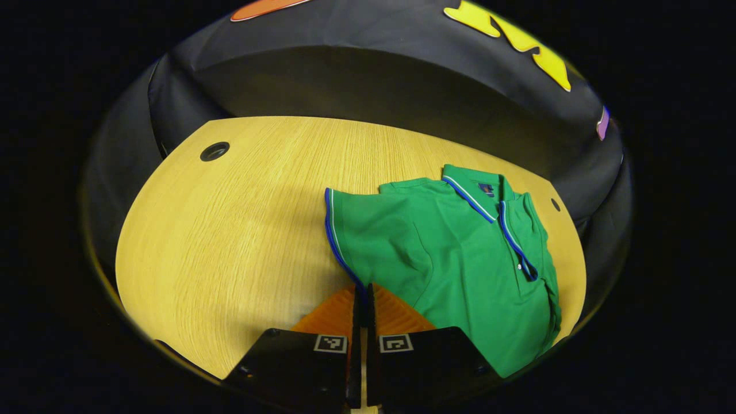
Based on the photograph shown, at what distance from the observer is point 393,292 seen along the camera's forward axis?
14.2 centimetres

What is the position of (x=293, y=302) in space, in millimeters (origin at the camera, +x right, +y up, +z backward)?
(-58, -85, -126)

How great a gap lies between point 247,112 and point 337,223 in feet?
1.08

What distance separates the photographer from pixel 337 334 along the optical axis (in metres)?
0.07

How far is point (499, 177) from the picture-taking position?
277 mm

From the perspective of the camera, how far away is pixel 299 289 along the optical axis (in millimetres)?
133

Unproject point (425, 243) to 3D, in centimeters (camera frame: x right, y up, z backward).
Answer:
(6.1, -3.7, -17.6)

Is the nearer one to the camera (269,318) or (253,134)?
(269,318)

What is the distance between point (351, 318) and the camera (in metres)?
0.09

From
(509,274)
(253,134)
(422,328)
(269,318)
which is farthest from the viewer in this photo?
(253,134)

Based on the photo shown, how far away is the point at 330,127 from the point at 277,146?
0.10 m

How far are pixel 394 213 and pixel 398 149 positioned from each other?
0.446ft

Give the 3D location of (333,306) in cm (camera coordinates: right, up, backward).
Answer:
(-2.0, -7.2, -10.6)

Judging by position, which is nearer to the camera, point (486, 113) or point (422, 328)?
point (422, 328)

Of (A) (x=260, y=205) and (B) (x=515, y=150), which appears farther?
(B) (x=515, y=150)

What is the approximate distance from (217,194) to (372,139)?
0.24 m

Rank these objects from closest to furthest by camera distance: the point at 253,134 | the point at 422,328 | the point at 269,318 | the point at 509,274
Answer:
the point at 422,328 < the point at 269,318 < the point at 509,274 < the point at 253,134

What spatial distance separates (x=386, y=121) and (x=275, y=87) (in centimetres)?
22.0

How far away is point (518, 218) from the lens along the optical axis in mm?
218

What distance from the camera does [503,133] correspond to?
0.29m

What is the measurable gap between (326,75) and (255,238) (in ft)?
0.95

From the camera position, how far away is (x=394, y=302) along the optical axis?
11.3 centimetres

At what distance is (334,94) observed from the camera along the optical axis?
251 millimetres
